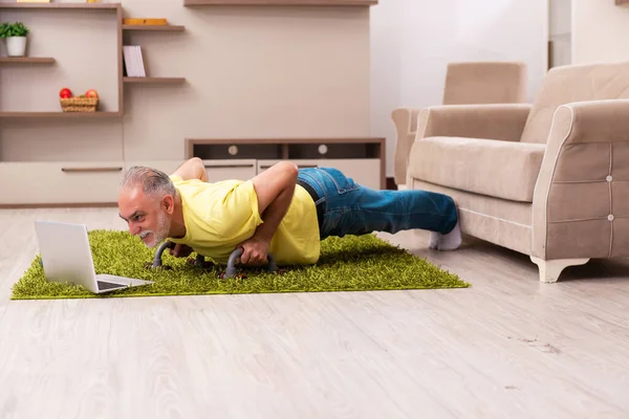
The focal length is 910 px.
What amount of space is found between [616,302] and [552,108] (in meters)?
1.43

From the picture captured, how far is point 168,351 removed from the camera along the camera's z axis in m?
2.11

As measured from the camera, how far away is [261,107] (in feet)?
20.0

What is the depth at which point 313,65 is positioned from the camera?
609cm

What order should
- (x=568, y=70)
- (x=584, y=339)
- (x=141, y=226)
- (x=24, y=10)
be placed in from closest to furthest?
(x=584, y=339) → (x=141, y=226) → (x=568, y=70) → (x=24, y=10)

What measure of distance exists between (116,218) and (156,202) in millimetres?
2517

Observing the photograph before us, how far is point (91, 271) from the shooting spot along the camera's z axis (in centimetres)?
272

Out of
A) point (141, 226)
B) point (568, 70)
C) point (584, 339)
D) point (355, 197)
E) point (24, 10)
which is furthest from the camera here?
point (24, 10)

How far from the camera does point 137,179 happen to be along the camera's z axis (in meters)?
2.69

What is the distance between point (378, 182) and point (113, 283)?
328 cm

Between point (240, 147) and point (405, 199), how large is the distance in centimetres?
271

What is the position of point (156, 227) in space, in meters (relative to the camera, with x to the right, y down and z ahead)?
(-0.47, 0.05, 2.70)

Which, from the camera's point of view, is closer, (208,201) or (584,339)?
(584,339)

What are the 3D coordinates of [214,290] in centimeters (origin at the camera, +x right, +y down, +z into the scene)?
(-31, 25, 278)

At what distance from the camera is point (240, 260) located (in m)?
2.89

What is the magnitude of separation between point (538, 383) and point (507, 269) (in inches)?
58.5

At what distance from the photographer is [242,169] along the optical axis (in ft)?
19.1

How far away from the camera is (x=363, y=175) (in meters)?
5.91

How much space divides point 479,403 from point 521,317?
80 cm

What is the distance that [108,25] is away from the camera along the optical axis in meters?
5.97

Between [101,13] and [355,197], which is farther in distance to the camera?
[101,13]

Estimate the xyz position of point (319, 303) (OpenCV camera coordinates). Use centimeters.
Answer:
(1, 27, 264)

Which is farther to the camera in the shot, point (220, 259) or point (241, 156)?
point (241, 156)
